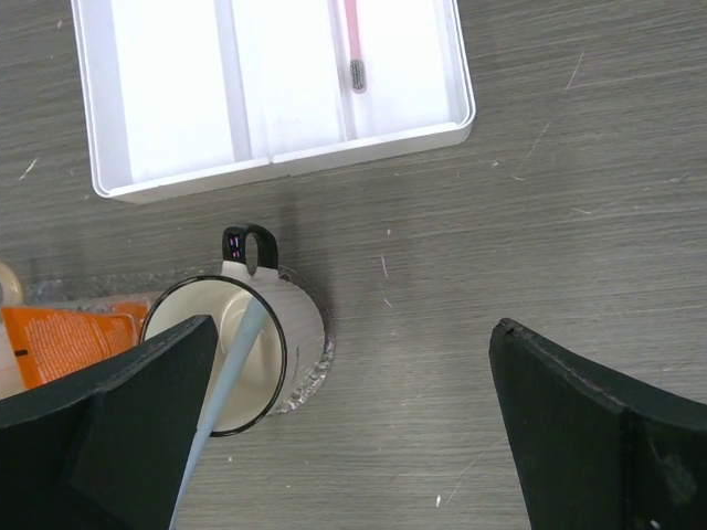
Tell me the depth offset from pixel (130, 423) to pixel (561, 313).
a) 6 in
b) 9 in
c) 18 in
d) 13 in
b
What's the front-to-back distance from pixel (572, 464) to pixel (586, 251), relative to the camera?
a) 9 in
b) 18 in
a
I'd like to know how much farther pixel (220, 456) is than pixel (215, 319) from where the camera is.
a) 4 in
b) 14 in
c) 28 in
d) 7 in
a
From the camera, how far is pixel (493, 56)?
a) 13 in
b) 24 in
a
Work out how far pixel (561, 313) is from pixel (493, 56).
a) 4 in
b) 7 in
b
